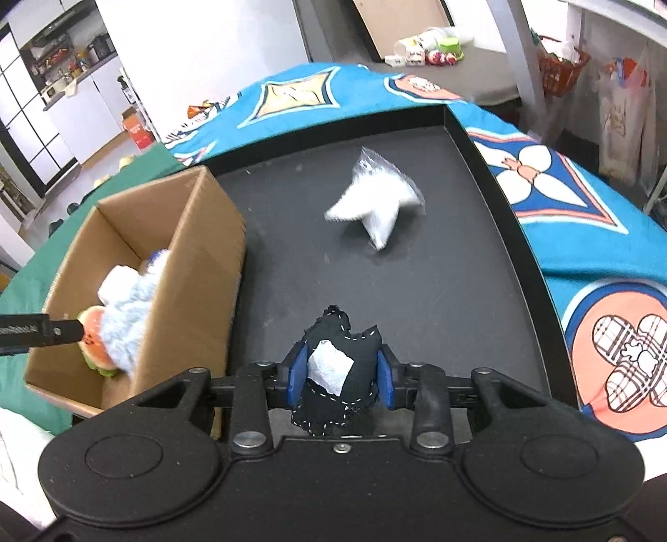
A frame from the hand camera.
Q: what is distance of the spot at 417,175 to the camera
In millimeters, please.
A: 280
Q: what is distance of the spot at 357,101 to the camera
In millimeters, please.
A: 404
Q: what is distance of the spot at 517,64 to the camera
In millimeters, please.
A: 342
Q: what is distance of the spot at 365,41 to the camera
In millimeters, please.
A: 575
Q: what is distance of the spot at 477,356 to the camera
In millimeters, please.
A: 184
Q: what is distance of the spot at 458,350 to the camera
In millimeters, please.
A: 189
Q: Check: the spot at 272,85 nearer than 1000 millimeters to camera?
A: yes
